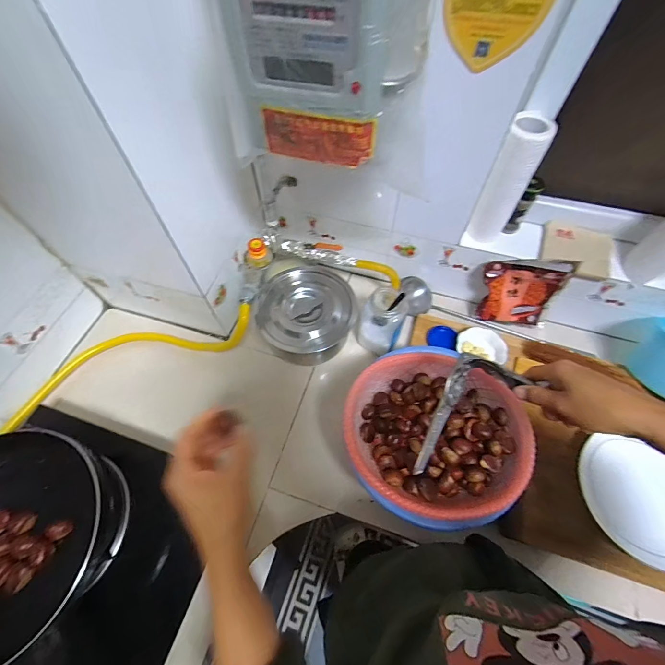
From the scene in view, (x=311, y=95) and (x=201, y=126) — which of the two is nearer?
(x=311, y=95)

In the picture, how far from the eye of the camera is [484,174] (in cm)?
53.8

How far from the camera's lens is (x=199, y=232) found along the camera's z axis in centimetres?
60.6

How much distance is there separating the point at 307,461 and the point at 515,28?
2.221 feet

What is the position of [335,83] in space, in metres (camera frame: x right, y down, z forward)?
(0.002, -0.219, 0.296)

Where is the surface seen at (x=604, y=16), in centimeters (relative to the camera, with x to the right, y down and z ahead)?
(33.0, -38.3, 40.8)

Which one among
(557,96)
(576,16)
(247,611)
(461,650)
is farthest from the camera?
(557,96)

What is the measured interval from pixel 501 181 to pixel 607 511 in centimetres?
52.5

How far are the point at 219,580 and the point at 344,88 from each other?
1.456 ft

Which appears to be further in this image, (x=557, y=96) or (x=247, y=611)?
(x=557, y=96)

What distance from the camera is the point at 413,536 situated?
1.807 ft

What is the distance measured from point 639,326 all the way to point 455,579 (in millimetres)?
619

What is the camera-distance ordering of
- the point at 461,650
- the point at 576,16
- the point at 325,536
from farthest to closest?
the point at 325,536, the point at 576,16, the point at 461,650

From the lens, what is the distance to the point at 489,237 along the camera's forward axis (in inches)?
26.06

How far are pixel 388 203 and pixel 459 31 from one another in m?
0.277

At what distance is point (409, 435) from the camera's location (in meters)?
0.554

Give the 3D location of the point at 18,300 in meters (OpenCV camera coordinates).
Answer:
(-0.582, -0.060, 0.625)

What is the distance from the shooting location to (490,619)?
276 mm

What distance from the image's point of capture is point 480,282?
0.704 meters

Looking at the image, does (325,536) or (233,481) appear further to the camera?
(325,536)

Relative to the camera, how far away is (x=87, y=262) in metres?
0.656

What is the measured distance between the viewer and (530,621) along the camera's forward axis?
0.274 meters

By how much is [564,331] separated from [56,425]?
1.043 metres
